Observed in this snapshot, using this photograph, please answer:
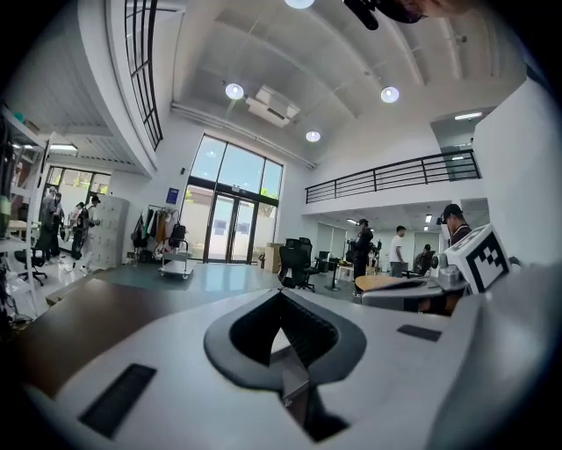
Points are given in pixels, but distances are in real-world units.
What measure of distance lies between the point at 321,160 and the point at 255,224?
419.5 cm

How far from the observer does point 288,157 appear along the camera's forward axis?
5.734 meters

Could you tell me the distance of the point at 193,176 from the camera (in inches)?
150.21

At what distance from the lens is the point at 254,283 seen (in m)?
3.062

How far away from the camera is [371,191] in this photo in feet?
12.388

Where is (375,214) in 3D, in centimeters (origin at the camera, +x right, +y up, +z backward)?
(367.1, 31.6, -448.5)

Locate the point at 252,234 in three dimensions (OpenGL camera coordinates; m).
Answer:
(-1.089, -0.434, -5.050)

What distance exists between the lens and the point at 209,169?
13.551 feet

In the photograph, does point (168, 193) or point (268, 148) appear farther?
point (268, 148)

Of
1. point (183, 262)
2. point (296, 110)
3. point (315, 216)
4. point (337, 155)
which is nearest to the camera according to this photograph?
point (183, 262)

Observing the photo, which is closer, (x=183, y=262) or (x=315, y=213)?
(x=183, y=262)

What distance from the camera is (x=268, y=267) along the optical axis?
4.461 m

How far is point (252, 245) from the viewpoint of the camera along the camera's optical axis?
502.5 centimetres

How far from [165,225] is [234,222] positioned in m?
2.270

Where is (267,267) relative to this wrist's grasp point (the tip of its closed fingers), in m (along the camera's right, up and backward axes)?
(-0.471, -1.519, -4.400)

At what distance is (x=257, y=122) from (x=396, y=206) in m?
5.857

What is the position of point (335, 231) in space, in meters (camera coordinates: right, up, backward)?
(3.192, -0.493, -7.295)

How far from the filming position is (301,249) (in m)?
2.305

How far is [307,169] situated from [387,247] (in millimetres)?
6066

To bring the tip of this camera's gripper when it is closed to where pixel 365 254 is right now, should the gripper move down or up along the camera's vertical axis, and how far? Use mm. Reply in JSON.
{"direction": "down", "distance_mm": 653}

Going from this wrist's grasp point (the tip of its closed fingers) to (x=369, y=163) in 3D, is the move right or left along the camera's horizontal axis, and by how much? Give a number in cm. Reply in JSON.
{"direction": "right", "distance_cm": 308.6}

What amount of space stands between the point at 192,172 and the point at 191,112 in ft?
6.749

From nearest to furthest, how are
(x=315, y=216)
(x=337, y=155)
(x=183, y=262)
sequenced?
(x=183, y=262), (x=337, y=155), (x=315, y=216)

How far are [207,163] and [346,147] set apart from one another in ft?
17.592

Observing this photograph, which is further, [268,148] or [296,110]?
[268,148]

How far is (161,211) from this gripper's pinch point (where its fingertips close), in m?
4.188

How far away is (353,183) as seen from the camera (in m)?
4.387
